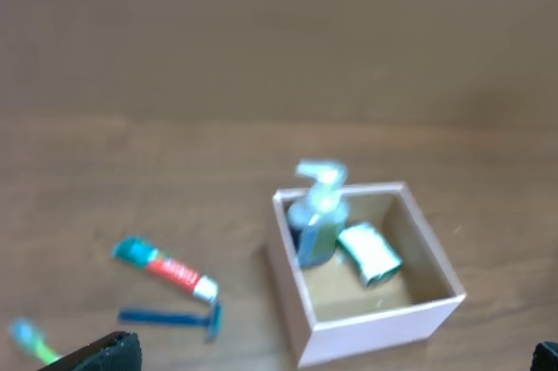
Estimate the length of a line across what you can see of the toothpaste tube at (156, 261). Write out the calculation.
True size ≈ 14.3 cm
Edges: (120, 243), (217, 292)
Size in the image = √((217 − 120)² + (292 − 243)²) = 109 px
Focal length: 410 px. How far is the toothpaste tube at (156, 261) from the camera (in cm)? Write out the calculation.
Distance from the camera = focal length × true size / size in the image = 410 × 14.3 / 109 = 53.8 cm
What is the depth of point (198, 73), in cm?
67.1
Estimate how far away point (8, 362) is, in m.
0.414
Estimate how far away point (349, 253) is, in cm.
58.1
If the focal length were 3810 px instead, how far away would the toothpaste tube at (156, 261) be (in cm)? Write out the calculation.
Distance from the camera = focal length × true size / size in the image = 3810 × 14.3 / 109 = 499.8 cm
